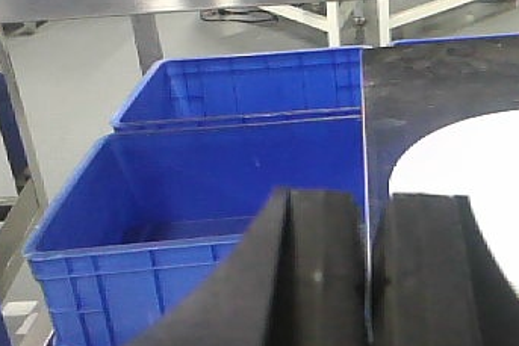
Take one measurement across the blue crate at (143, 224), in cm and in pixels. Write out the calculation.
Physical size ≈ 46.6 cm
Opposite edges: (41, 283), (332, 118)
Size in pixels = √((332 - 41)² + (283 - 118)²) = 335 px
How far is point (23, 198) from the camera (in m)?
1.461
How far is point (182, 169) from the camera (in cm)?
116.3
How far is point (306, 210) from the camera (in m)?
0.109
